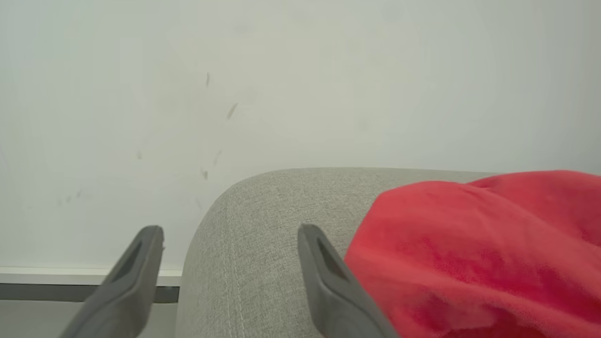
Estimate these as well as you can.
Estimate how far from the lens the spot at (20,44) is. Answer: That's 0.355 m.
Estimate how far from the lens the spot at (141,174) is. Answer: That's 0.438 m.
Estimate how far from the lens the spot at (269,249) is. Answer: That's 0.210 m.
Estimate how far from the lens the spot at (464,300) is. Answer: That's 0.095 m.
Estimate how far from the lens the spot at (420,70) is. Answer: That's 0.465 m.
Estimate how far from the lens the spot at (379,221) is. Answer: That's 0.139 m.
